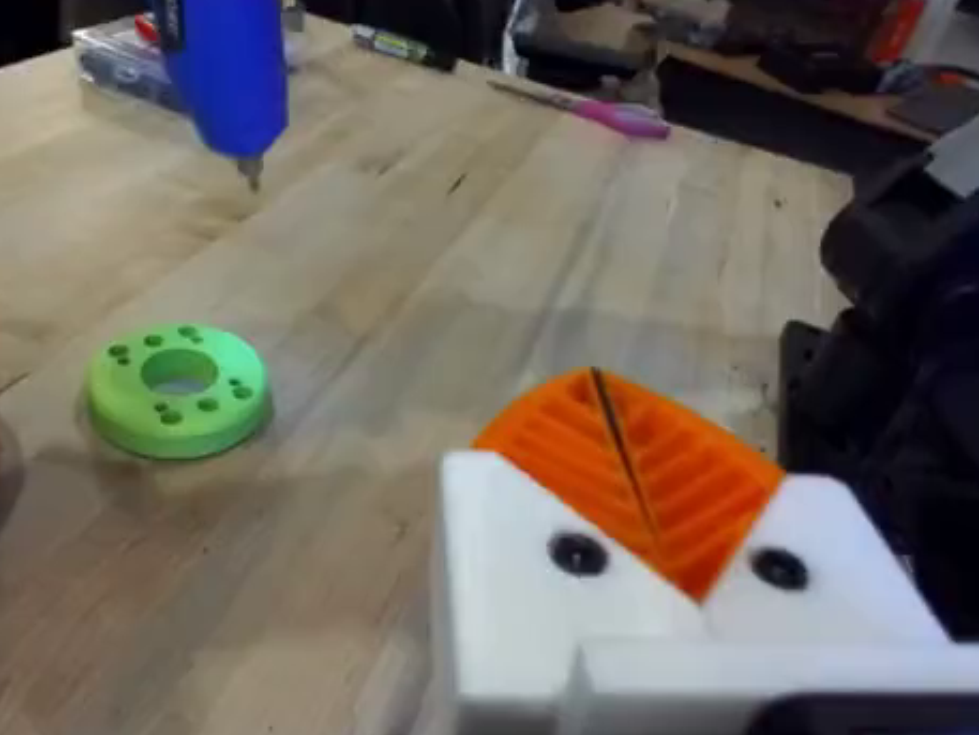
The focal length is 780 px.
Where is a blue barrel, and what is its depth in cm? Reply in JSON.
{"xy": [217, 58], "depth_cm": 26.8}
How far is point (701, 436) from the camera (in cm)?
14.2
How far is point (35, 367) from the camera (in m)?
0.41
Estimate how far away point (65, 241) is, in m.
0.51
